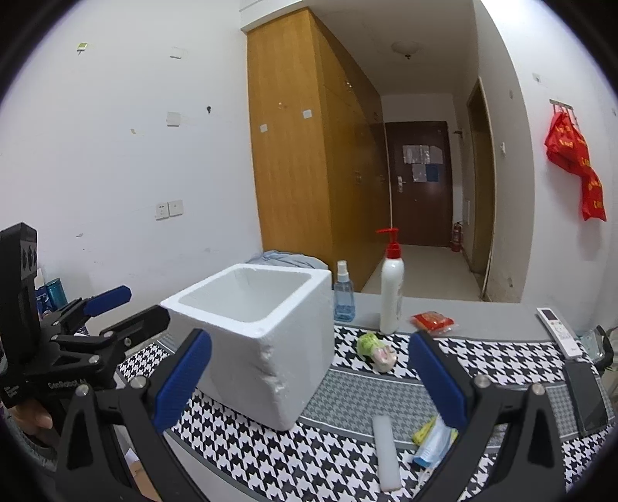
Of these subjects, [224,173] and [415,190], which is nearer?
[224,173]

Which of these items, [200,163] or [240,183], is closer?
[200,163]

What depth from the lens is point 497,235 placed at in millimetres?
1474

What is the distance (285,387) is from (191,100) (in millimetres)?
1564

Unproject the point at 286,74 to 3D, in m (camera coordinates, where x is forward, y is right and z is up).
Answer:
(1.282, -0.163, 1.333)

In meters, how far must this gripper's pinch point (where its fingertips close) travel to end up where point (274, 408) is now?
0.163

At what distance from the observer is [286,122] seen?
141.5cm

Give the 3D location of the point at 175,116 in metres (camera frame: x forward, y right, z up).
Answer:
(1.002, -0.764, 0.841)

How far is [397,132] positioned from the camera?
3.199 meters

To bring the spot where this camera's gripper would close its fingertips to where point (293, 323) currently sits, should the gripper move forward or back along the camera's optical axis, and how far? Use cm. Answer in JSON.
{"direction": "forward", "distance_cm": 11.0}

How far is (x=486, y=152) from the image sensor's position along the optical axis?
72.08 inches

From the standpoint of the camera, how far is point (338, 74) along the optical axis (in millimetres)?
1511

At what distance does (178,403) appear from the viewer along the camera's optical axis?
2.70 inches

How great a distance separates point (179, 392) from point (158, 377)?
0.010 metres

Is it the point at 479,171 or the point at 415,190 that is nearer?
the point at 479,171

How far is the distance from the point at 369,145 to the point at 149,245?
2.362 m

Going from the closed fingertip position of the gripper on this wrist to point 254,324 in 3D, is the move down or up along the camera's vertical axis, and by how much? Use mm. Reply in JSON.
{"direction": "down", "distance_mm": 22}

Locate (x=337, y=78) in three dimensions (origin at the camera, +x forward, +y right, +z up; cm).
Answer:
(150.7, 23.4, 151.4)

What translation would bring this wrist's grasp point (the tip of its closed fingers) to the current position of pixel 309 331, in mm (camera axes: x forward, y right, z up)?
(145, -1, -45)

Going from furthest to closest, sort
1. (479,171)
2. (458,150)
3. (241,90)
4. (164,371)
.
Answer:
(458,150) > (479,171) > (241,90) > (164,371)

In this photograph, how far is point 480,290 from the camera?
76.92 inches

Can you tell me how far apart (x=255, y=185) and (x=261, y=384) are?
5.514ft

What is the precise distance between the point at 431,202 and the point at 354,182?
210.3cm

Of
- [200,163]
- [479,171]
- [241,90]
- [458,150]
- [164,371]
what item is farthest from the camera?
[458,150]

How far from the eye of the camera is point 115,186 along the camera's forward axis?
0.795 m

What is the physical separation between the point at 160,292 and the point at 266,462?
3.813 ft

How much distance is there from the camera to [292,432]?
244mm
